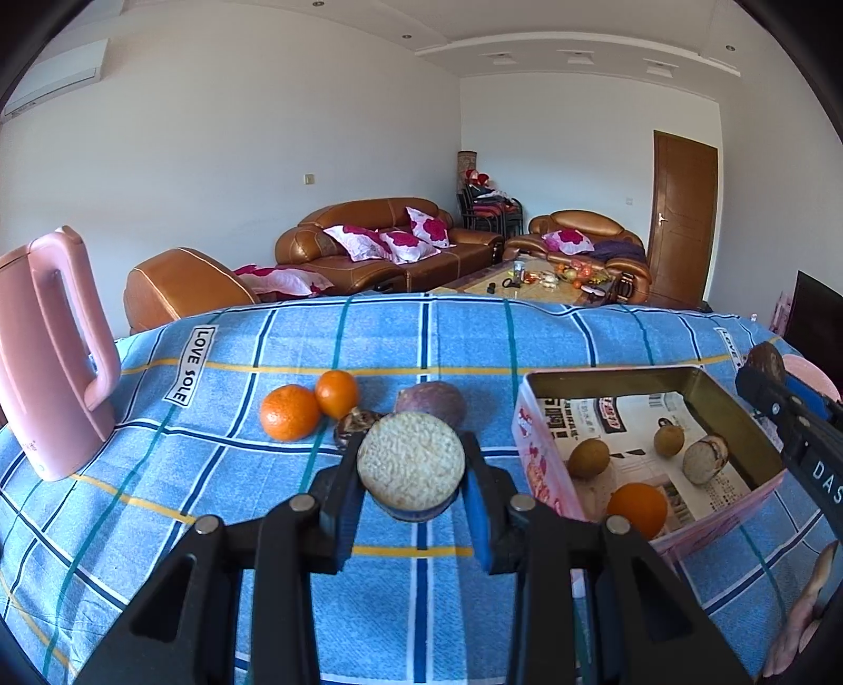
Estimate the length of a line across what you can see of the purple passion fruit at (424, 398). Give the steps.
Real size ≈ 4.8 cm
Edges: (399, 391), (466, 410)
Size in pixels = sqrt((466 - 399)^2 + (410 - 391)^2) = 70 px
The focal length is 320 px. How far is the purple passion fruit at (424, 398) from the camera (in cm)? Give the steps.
Depth = focal length * real size / size in pixels = 320 * 4.8 / 70 = 21.9 cm
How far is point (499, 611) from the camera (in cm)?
11.9
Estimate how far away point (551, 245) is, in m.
2.925
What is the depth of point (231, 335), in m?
0.293
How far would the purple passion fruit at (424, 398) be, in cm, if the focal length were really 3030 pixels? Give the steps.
Depth = focal length * real size / size in pixels = 3030 * 4.8 / 70 = 207.8 cm
